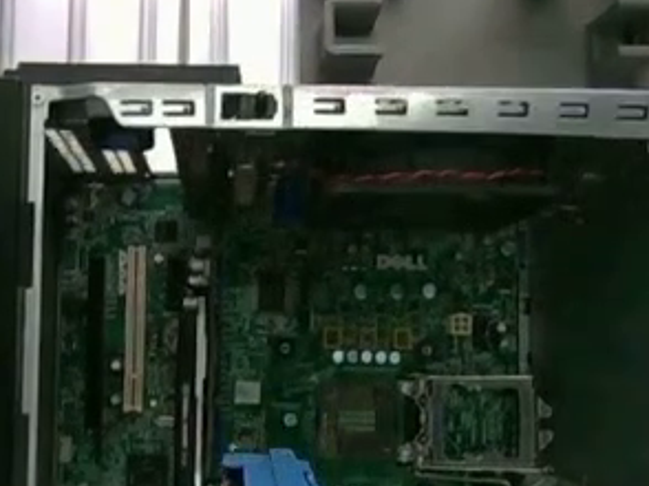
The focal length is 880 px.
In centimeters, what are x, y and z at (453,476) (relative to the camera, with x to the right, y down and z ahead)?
(6.7, 12.2, 46.0)

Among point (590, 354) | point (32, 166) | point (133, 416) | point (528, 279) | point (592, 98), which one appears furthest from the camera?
point (528, 279)

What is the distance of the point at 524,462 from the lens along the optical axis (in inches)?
17.78

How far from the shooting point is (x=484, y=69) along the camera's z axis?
50.7 centimetres

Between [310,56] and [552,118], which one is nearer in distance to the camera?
[552,118]

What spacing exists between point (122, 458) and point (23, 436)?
15.5cm

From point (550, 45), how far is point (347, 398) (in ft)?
0.747

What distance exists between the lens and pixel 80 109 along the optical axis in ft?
1.041

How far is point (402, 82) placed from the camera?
0.501 m

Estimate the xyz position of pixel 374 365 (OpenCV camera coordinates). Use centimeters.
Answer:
(2.5, 6.5, 46.4)

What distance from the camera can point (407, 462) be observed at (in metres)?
0.459

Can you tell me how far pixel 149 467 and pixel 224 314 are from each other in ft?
0.291

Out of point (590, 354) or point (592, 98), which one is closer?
point (592, 98)

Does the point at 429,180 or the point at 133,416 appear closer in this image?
the point at 429,180

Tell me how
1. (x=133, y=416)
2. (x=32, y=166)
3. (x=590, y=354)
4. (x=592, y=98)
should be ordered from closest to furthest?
(x=32, y=166)
(x=592, y=98)
(x=590, y=354)
(x=133, y=416)

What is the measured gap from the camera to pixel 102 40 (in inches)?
19.37

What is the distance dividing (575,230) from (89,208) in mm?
244

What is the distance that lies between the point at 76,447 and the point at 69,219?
0.120 m

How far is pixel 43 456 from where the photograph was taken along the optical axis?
322 millimetres

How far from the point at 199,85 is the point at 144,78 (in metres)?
0.038

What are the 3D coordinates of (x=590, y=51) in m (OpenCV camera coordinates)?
(0.145, -0.104, 0.512)

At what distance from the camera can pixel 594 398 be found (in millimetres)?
397

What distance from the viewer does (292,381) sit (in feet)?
1.504
